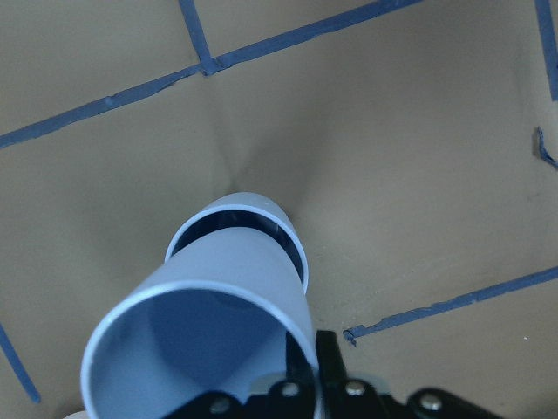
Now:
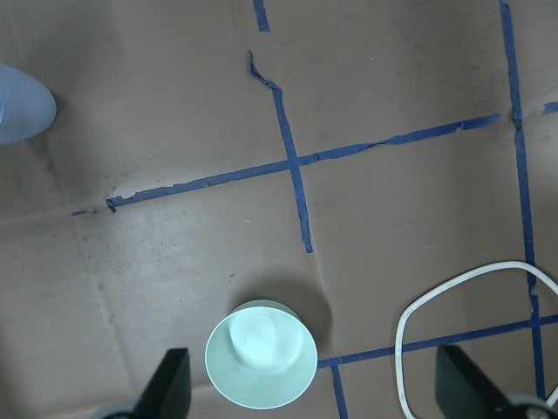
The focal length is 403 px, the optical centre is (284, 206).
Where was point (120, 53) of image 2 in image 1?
[365, 149]
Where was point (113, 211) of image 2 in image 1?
[353, 344]
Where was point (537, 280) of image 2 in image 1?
out of view
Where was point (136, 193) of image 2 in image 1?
[382, 319]
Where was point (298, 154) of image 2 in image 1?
out of view
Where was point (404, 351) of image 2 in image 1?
out of view
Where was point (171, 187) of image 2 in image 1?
[428, 307]
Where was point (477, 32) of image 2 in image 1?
out of view
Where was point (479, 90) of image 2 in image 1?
out of view
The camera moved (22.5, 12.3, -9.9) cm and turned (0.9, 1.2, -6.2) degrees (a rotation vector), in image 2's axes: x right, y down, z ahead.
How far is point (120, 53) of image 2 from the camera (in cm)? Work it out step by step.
Same point in image 1: (365, 149)
Lens distortion: small
Without the rotation = (365, 149) rotated by (-0.9, -1.2, 6.2) degrees = (361, 164)
Parallax in x = 361 - 120 = 241 px
Pixels from centre = 361 - 284 = 77 px
Depth = (focal length · move right - pixels from centre · move ahead) / parallax = (403 · 22.5 - 77 · (-9.9)) / 241 = (9067.5 - (-762.3)) / 241 = 9829.8 / 241 = 40.8 cm
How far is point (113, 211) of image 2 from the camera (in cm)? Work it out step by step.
Same point in image 1: (353, 344)
Lens distortion: small
Without the rotation = (353, 344) rotated by (-0.9, -1.2, 6.2) degrees = (329, 357)
Parallax in x = 329 - 113 = 216 px
Pixels from centre = 329 - 284 = 45 px
Depth = (focal length · move right - pixels from centre · move ahead) / parallax = (403 · 22.5 - 45 · (-9.9)) / 216 = (9067.5 - (-445.5)) / 216 = 9513 / 216 = 44.0 cm
